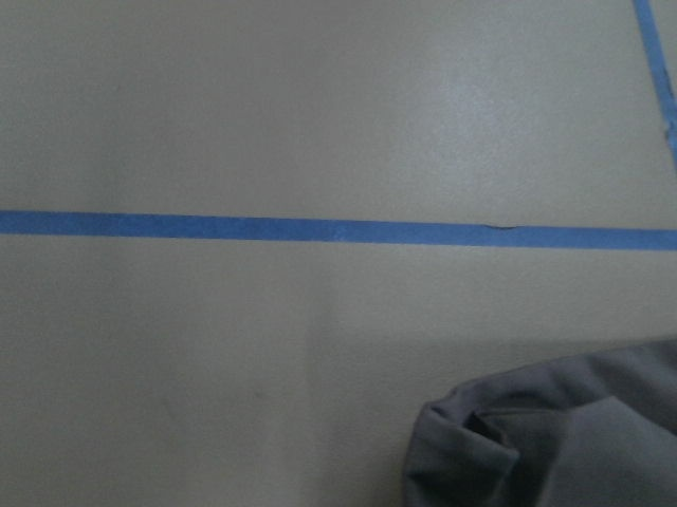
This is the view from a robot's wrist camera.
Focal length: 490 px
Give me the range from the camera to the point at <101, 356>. 0.187 meters
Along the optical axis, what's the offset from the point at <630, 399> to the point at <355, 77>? 0.033 meters
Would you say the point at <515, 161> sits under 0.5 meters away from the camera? Yep
